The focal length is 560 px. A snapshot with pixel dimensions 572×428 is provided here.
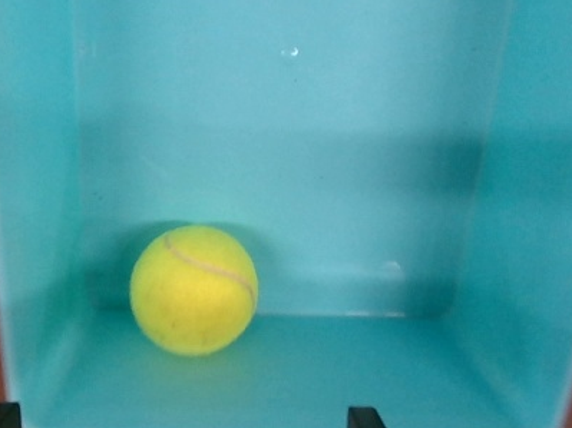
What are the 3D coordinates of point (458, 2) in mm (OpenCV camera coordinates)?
(83, -103, 279)

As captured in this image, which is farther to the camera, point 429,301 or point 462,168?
point 429,301

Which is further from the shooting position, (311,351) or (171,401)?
(311,351)

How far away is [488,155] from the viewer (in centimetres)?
30.3

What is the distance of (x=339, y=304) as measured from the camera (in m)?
0.326

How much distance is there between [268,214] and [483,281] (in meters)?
0.119

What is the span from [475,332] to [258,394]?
0.124 m

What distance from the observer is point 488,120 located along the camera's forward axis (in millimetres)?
299

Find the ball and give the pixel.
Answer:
(194, 289)

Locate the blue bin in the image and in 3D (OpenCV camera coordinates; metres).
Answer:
(20, 158), at (-0.107, -0.023, 0.214)

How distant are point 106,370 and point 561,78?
0.823 feet

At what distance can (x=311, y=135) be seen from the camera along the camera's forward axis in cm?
29.0

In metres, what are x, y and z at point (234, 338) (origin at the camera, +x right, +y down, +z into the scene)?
(-0.029, 0.068, 0.303)

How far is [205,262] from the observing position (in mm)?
267

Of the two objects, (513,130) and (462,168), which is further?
(462,168)

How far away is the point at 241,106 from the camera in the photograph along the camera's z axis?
281mm

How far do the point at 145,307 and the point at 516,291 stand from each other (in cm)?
18.1

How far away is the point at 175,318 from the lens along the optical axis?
0.872ft

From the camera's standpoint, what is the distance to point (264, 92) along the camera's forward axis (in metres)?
0.280
